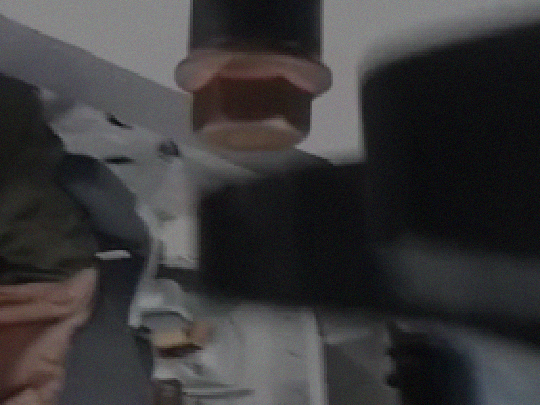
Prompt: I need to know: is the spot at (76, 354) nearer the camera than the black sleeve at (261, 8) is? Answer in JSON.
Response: {"answer": false}

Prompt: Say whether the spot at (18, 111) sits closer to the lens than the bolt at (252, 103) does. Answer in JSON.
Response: {"answer": false}

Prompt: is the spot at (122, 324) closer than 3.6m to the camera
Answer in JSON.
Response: {"answer": true}

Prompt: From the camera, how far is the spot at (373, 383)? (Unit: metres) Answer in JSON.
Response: {"answer_m": 3.91}

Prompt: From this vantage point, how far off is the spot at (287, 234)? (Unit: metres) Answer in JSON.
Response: {"answer_m": 0.14}

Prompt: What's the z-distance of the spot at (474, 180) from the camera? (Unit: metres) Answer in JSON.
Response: {"answer_m": 0.07}

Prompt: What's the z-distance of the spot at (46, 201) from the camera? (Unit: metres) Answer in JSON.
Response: {"answer_m": 1.52}

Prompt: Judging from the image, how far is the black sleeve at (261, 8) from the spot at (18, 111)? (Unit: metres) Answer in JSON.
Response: {"answer_m": 1.46}

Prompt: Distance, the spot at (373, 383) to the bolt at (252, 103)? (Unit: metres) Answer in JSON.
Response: {"answer_m": 3.92}

